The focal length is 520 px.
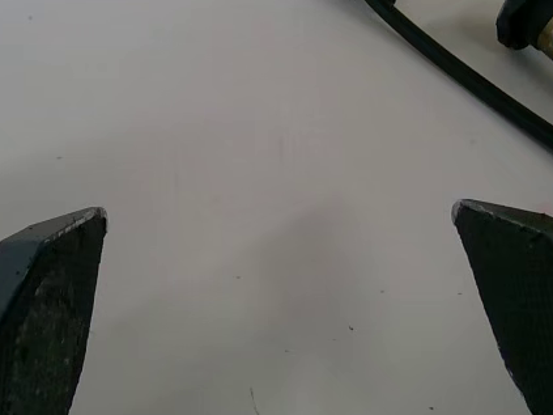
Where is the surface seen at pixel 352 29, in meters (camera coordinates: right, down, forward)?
(0.033, -0.078, 0.225)

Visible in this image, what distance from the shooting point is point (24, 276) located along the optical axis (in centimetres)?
6.6

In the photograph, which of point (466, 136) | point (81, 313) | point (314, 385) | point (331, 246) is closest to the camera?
point (81, 313)

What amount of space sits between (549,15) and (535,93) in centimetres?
3.1

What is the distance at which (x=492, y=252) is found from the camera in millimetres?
94

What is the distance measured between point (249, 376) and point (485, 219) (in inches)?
2.73

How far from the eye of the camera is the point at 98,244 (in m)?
0.10

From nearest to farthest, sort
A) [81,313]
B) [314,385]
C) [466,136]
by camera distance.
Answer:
[81,313], [314,385], [466,136]

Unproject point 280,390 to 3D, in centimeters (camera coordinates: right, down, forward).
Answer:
(0.1, 4.5, 13.1)

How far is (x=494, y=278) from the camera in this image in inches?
3.66

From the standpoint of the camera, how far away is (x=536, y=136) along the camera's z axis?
19.9 cm

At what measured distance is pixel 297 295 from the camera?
5.79 inches

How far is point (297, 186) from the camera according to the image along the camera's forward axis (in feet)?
0.56

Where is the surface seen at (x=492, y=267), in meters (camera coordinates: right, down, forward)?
(0.037, 0.010, 0.094)

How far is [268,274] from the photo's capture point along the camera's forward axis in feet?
0.49

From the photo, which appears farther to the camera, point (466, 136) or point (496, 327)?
point (466, 136)

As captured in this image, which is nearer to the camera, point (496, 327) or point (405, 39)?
point (496, 327)

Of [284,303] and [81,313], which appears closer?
[81,313]

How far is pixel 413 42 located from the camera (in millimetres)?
220

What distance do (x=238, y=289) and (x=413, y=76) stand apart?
12.3 cm

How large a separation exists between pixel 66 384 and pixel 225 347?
6.0cm

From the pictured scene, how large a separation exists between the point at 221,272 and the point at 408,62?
12.8cm

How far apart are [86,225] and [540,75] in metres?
0.21
